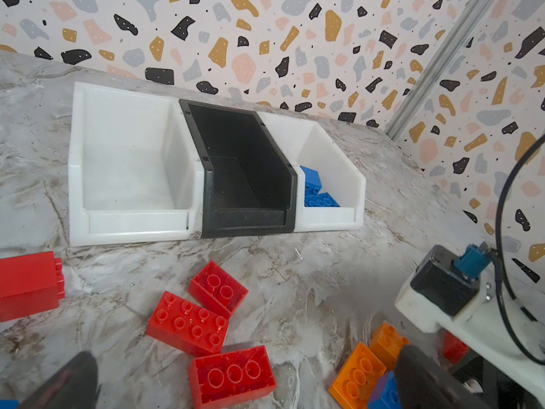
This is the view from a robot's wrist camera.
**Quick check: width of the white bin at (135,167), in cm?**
about 12.0 centimeters

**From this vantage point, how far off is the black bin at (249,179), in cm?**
about 45.3 centimeters

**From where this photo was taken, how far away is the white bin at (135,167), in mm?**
about 394 millimeters

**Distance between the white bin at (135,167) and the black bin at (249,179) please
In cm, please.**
about 16.1 centimeters

